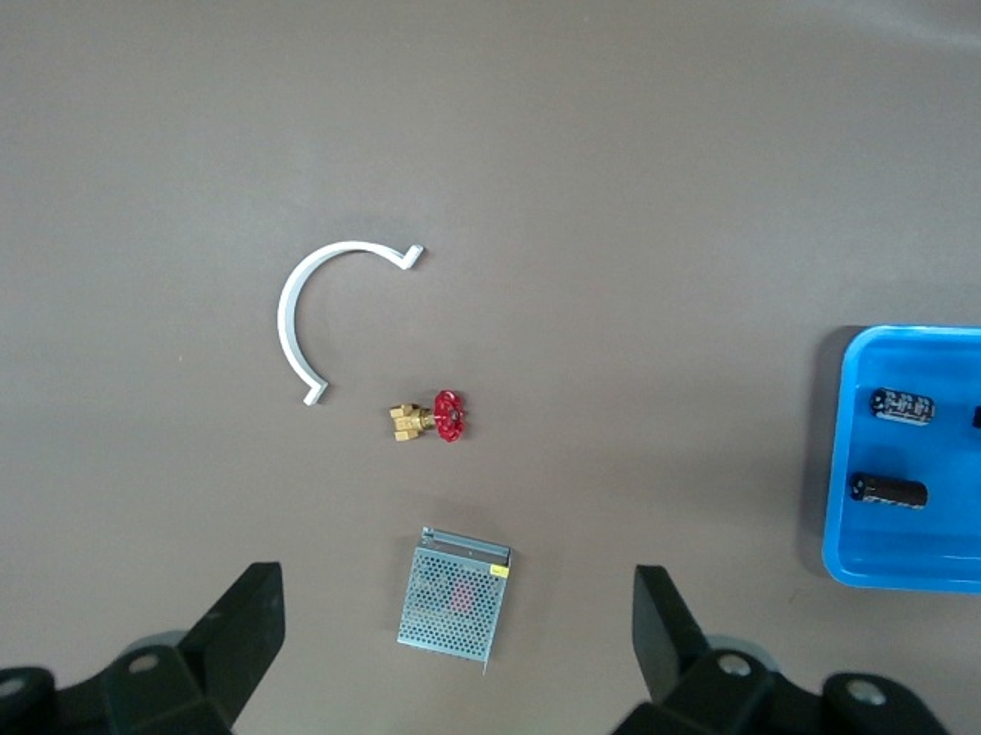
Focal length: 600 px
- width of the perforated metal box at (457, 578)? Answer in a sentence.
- A grasp on the perforated metal box at (457, 578) requires a jaw opening of about 9.8 cm.
